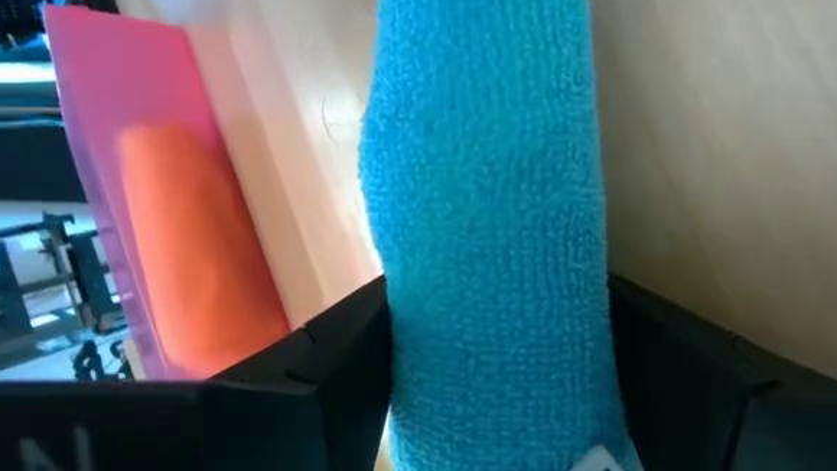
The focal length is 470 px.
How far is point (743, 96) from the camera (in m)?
0.075
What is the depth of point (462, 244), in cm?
8.4
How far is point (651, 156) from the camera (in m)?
0.089
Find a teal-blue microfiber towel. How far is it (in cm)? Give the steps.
Pixel: (481, 166)
Edge pixels: (371, 226), (604, 200)
Size in pixels = sqrt((604 - 371)^2 + (226 - 200)^2) = 234 px
True size ≈ 4.4 cm
Distance from the camera = focal length * true size / size in pixels = 470 * 4.4 / 234 = 8.8 cm
